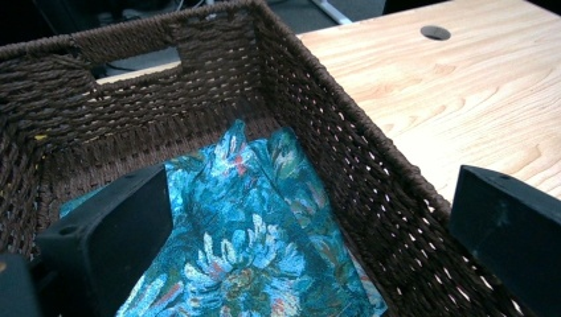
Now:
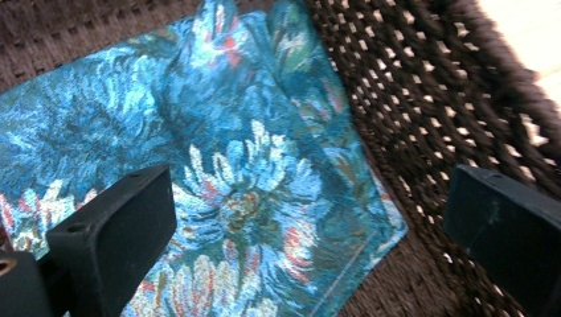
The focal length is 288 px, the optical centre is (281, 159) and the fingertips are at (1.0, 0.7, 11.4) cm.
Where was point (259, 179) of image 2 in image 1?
[255, 259]
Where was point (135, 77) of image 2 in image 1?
[172, 184]
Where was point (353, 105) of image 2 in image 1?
[334, 202]
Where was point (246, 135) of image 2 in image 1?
[248, 225]
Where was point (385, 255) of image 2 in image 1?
out of view
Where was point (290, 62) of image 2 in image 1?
[283, 172]
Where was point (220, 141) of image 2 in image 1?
[227, 230]
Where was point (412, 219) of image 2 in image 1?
[393, 301]
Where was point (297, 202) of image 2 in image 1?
[284, 277]
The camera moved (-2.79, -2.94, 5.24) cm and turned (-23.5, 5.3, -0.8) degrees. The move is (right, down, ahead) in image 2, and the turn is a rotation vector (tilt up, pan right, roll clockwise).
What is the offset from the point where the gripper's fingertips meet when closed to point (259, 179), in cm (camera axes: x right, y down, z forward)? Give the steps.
Same point in image 1: (255, 259)
Lens distortion: small
Corrected for the turn = (255, 259) rotated by (23.5, -5.3, 0.8) degrees = (229, 137)
Shift in y = 137 − 179 = -42 px
Pixels from centre = 137 − 159 = -22 px
Depth = (focal length × move down − pixels from centre × move ahead) / shift = (288 × (-2.94) − (-22) × 5.24) / (-42) = (-846.72 − (-115.28)) / (-42) = -731.44 / (-42) = 17.4 cm
Right of the camera = (x − centre x) × depth / focal length = (259 − 281) × 17.4 / 288 = -1.3 cm
Down from the camera = (y − centre y) × depth / focal length = (179 − 159) × 17.4 / 288 = 1.2 cm
Offset = (right, down, depth) − fingertips = (-1.3, 1.2, 17.4) − (1.0, 0.7, 11.4) = (-2.3, 0.5, 6.0) cm
Between the fingers? no
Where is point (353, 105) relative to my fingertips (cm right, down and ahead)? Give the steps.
Same point in image 1: (334, 202)
Lens distortion: small
Corrected for the turn = (334, 202) rotated by (23.5, -5.3, 0.8) degrees = (308, 82)
Shift in x = 308 − 353 = -45 px
Pixels from centre = 308 − 281 = 27 px
Depth = (focal length × move right − pixels from centre × move ahead) / shift = (288 × (-2.79) − 27 × 5.24) / (-45) = (-803.52 − 141.48) / (-45) = -945 / (-45) = 21.0 cm
Right of the camera = (x − centre x) × depth / focal length = (353 − 281) × 21.0 / 288 = 5.2 cm
Down from the camera = (y − centre y) × depth / focal length = (105 − 159) × 21.0 / 288 = -3.9 cm
Offset = (right, down, depth) − fingertips = (5.2, -3.9, 21.0) − (1.0, 0.7, 11.4) = (4.2, -4.6, 9.6) cm
Between the fingers? no
